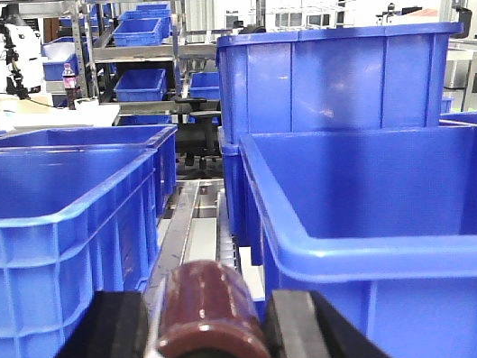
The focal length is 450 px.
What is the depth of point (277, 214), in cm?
28.0
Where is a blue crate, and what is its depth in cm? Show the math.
Pixel: (360, 77)
Edge pixels: (221, 90), (444, 71)
Span in pixels = √((444 − 221)² + (90 − 71)²) = 224 px
Actual span ≈ 33.1 cm
Depth = focal length × actual span / span in pixels = 450 × 33.1 / 224 = 66.5 cm
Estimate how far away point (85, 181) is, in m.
0.70
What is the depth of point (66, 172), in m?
0.69
